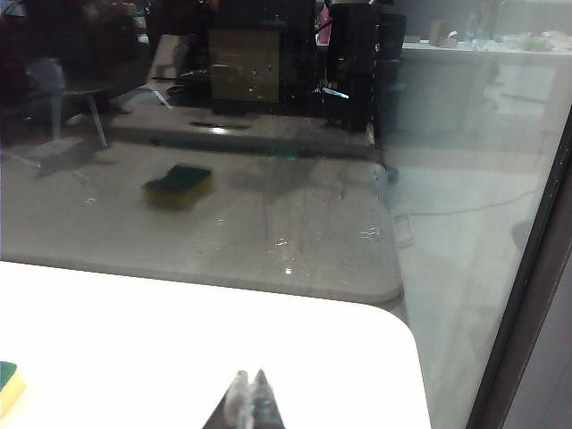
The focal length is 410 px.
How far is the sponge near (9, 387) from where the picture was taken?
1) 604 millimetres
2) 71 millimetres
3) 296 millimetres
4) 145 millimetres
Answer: 3)
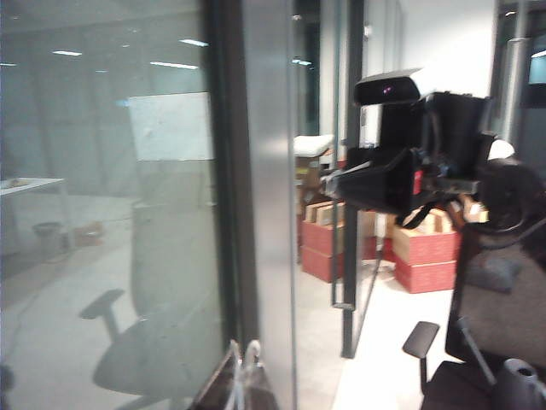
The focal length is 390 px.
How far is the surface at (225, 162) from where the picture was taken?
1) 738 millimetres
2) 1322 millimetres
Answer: 1)
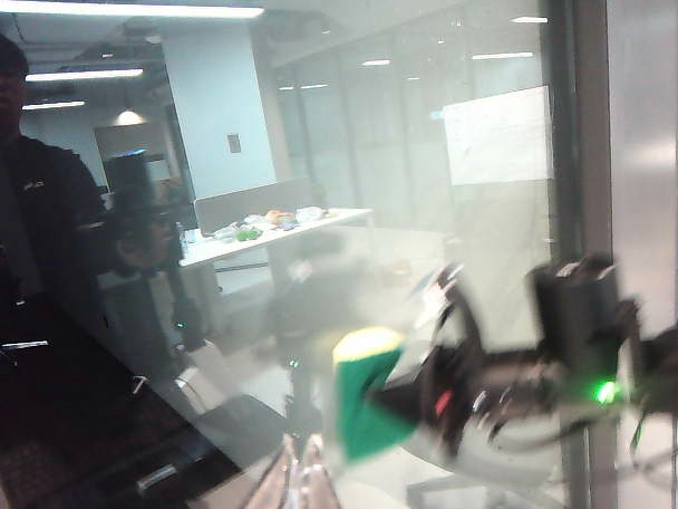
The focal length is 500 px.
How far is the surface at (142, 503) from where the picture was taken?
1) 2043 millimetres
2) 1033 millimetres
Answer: 2)
